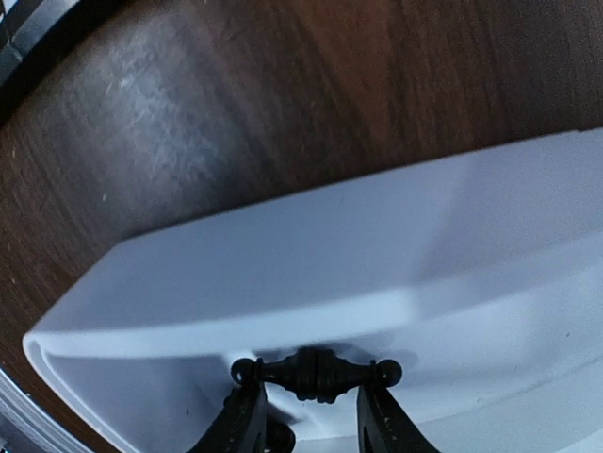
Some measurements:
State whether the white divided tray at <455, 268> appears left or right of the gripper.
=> Right
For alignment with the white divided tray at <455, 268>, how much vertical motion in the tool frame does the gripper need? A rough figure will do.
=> Up 3 inches
